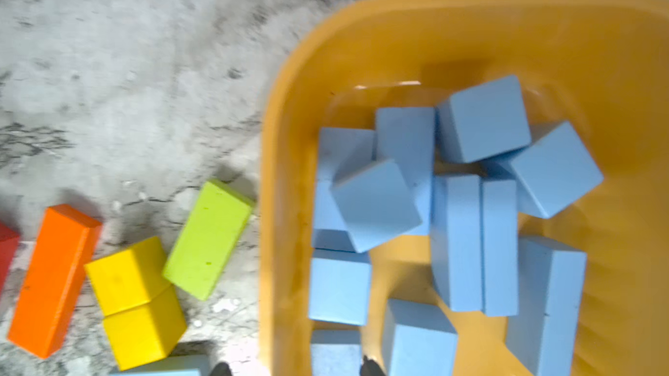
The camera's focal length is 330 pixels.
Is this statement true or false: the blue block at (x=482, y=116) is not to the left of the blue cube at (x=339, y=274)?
True
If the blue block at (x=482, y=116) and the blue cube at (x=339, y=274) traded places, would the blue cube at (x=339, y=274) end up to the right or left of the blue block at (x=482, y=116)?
Right
